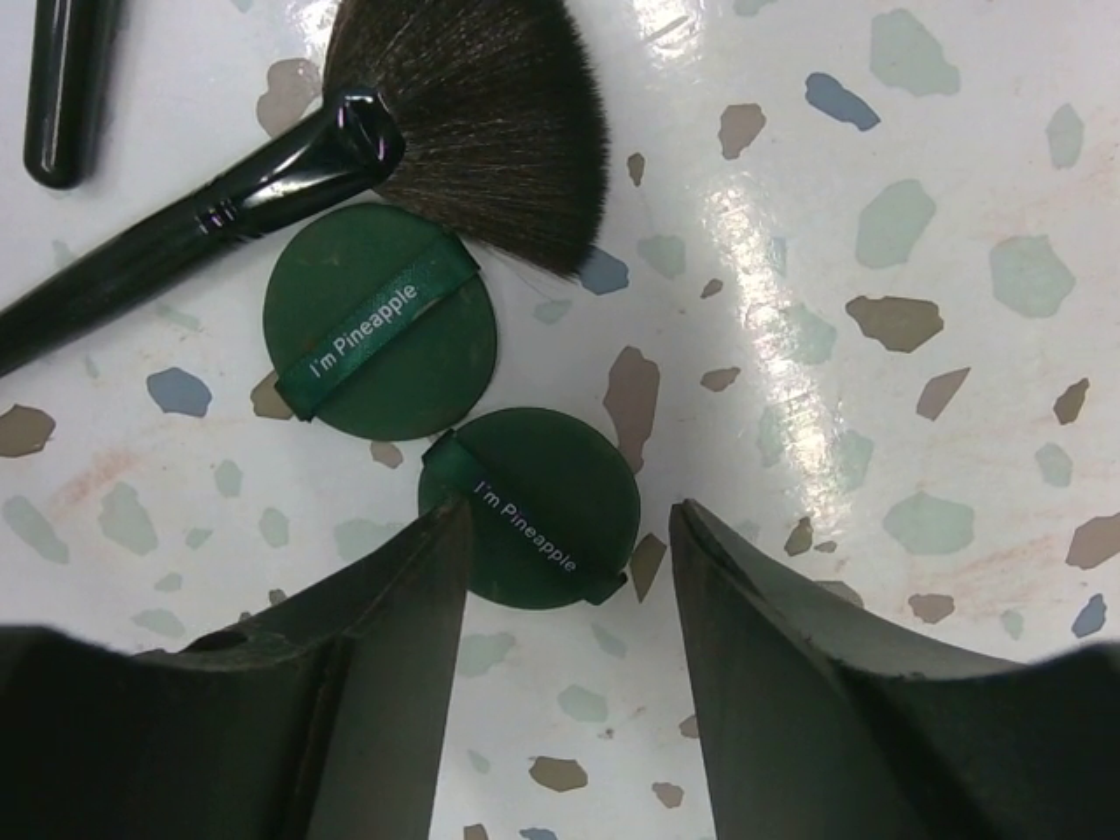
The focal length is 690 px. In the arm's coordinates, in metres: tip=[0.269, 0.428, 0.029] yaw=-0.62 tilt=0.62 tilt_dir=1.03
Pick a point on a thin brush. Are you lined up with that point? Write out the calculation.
Thin brush: pixel (461, 112)
Going straight down, the gripper lands at: (569, 500)
Offset right in the image: about -0.020 m
Offset up in the image: about 0.080 m
Image right, in the arm's axes = (cos(yaw), sin(yaw)) = (cos(-0.62), sin(-0.62)) = (0.814, -0.581)
Image up, in the arm's axes = (-sin(yaw), cos(yaw)) = (0.581, 0.814)
Move = offset right * image right + offset up * image up = -0.020 * (0.814, -0.581) + 0.080 * (0.581, 0.814) = (0.030, 0.077) m
Target = tip + move = (0.269, 0.428) + (0.030, 0.077) = (0.299, 0.505) m
Length of the move = sqrt(0.030^2 + 0.077^2) = 0.083 m
Lined up (within 0.02 m)? 0.083 >= 0.02, so no
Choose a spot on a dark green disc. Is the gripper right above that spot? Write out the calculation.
Dark green disc: pixel (368, 261)
Going straight down, the gripper lands at: (569, 500)
Offset right in the image: about -0.042 m
Offset up in the image: about 0.054 m
Image right, in the arm's axes = (cos(yaw), sin(yaw)) = (cos(-0.62), sin(-0.62)) = (0.814, -0.581)
Image up, in the arm's axes = (-sin(yaw), cos(yaw)) = (0.581, 0.814)
Move = offset right * image right + offset up * image up = -0.042 * (0.814, -0.581) + 0.054 * (0.581, 0.814) = (-0.003, 0.068) m
Target = tip + move = (0.269, 0.428) + (-0.003, 0.068) = (0.266, 0.496) m
Length of the move = sqrt((-0.003)^2 + 0.068^2) = 0.068 m
Lined up (within 0.02 m)? 0.068 >= 0.02, so no
